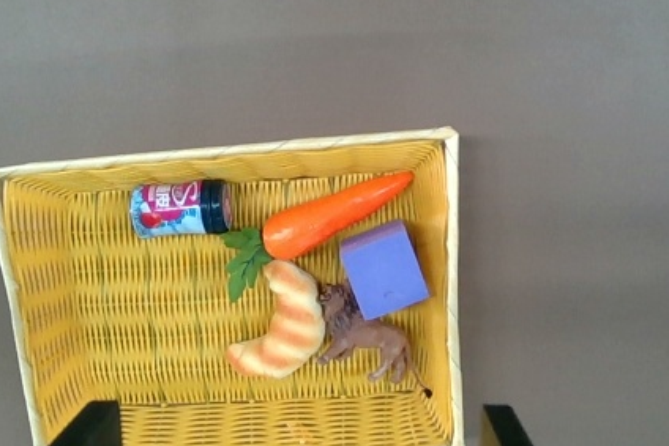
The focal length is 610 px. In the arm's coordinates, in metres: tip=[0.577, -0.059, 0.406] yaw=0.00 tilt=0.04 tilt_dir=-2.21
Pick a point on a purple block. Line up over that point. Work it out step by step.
Purple block: pixel (381, 260)
Where the gripper would land: (340, 202)
Error right in the image ~ 0.034 m
Error up in the image ~ -0.044 m
Image right, in the arm's axes = (cos(yaw), sin(yaw)) = (cos(0.00), sin(0.00)) = (1.000, 0.000)
Image up, in the arm's axes = (-sin(yaw), cos(yaw)) = (0.000, 1.000)
Move = error right * image right + error up * image up = 0.034 * (1.000, 0.000) + (-0.044) * (0.000, 1.000) = (0.034, -0.044) m
Goal = tip + move = (0.577, -0.059) + (0.034, -0.044) = (0.611, -0.103) m
Length of the move = sqrt(0.034**2 + (-0.044)**2) = 0.056 m
Lined up already (within 0.02 m)? 0.056 >= 0.02, so no
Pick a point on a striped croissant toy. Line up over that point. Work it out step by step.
Striped croissant toy: pixel (297, 331)
Where the gripper would land: (340, 202)
Error right in the image ~ -0.040 m
Error up in the image ~ -0.117 m
Image right, in the arm's axes = (cos(yaw), sin(yaw)) = (cos(0.00), sin(0.00)) = (1.000, 0.000)
Image up, in the arm's axes = (-sin(yaw), cos(yaw)) = (0.000, 1.000)
Move = error right * image right + error up * image up = -0.040 * (1.000, 0.000) + (-0.117) * (0.000, 1.000) = (-0.040, -0.117) m
Goal = tip + move = (0.577, -0.059) + (-0.040, -0.117) = (0.537, -0.176) m
Length of the move = sqrt((-0.040)**2 + (-0.117)**2) = 0.124 m
Lined up already (within 0.02 m)? 0.124 >= 0.02, so no
